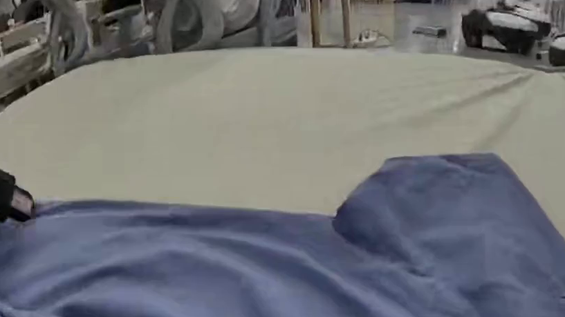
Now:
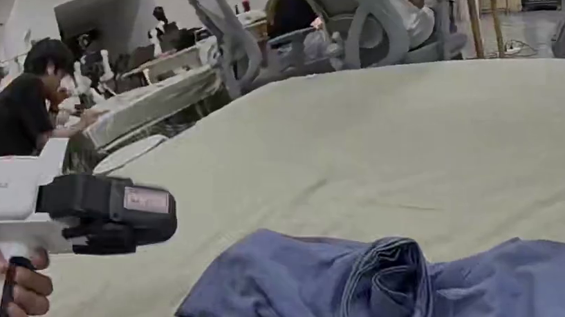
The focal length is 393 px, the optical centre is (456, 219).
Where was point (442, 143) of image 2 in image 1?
[141, 158]
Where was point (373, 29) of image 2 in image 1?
[188, 10]
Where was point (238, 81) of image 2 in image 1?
[66, 61]
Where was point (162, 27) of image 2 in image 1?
out of view
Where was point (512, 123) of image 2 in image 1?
[230, 132]
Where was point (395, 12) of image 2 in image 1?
out of view
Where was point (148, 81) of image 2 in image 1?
[0, 53]
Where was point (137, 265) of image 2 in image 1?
out of view
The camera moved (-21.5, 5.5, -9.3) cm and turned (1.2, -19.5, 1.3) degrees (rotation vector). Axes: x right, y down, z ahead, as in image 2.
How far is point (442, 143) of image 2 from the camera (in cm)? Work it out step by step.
In image 1: (141, 158)
Lens distortion: too large to triangulate
Depth by eye ≈ 57.8 cm
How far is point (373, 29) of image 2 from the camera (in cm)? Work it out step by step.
In image 1: (188, 10)
Lens distortion: too large to triangulate
Depth by eye ≈ 135.5 cm
